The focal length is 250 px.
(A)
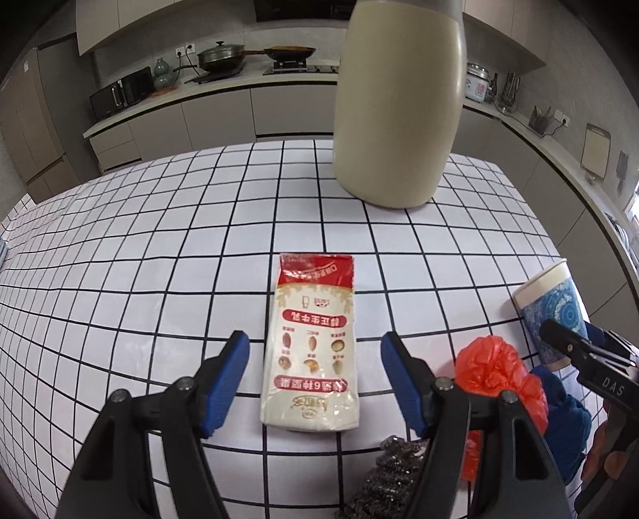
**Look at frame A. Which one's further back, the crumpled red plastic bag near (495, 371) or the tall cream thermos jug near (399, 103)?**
the tall cream thermos jug

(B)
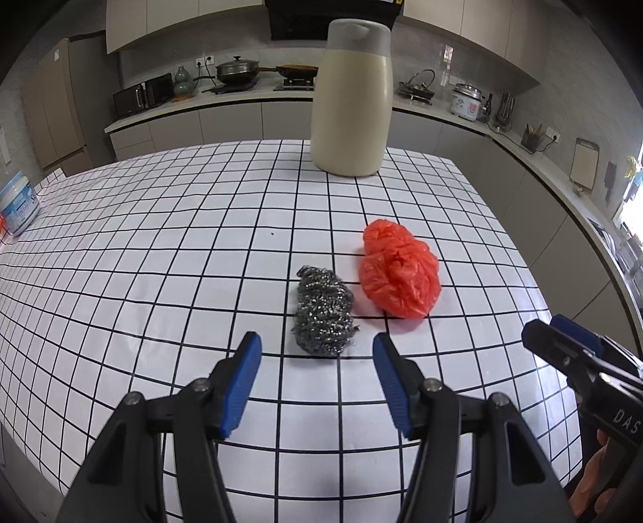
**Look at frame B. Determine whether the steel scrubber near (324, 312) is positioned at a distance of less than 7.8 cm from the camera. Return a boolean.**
false

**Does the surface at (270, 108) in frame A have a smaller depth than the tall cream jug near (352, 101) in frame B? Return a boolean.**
false

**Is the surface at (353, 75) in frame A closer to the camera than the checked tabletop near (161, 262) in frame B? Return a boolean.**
true

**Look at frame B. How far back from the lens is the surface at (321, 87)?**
roughly 28.5 cm

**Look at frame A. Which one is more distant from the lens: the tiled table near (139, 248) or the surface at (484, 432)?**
the tiled table near (139, 248)

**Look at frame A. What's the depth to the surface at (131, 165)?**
roughly 131.1 cm

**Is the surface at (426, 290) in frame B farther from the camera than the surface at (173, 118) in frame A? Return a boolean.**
false

